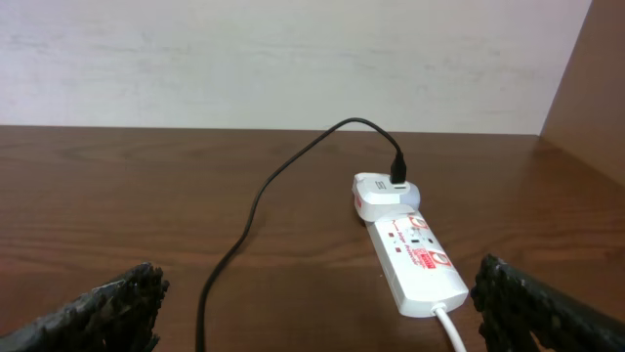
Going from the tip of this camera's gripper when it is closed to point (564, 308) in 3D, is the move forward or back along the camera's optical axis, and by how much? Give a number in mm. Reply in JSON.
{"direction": "back", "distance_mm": 29}

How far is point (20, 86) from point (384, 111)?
0.638m

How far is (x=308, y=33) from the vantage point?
1.756 ft

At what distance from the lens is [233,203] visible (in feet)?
1.329

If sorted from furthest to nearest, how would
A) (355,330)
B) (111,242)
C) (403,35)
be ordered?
(403,35) > (111,242) > (355,330)

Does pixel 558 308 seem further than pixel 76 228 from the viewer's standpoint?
No

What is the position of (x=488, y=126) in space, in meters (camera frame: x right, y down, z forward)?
(0.374, -0.100, 0.658)

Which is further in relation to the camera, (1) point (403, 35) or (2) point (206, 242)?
(1) point (403, 35)

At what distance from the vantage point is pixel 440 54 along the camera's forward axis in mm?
574

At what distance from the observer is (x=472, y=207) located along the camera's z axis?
426mm

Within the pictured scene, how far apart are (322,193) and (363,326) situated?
0.199 m

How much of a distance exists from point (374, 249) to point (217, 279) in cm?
16.6

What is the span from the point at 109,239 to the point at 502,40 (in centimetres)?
68.6

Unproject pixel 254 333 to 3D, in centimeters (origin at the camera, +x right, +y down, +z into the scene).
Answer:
(-4.5, 12.9, 25.5)

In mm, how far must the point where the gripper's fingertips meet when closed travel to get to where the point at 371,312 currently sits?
209

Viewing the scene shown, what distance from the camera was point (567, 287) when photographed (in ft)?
1.030

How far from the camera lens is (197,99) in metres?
0.571

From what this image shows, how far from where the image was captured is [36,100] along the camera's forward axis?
541 mm

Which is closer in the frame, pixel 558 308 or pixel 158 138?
pixel 558 308

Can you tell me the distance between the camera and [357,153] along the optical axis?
21.42 inches

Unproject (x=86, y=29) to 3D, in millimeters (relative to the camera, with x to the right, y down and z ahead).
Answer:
(-354, -229, 497)

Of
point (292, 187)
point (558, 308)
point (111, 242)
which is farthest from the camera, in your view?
point (292, 187)

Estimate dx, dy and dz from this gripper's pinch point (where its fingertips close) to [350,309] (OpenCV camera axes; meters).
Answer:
(0.036, 0.084, 0.185)

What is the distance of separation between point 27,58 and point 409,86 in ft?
2.139

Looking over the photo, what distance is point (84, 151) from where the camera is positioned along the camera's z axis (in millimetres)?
502

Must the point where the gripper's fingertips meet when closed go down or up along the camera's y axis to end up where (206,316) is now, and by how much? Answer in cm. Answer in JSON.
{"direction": "down", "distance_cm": 8.5}

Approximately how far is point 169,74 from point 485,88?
590mm
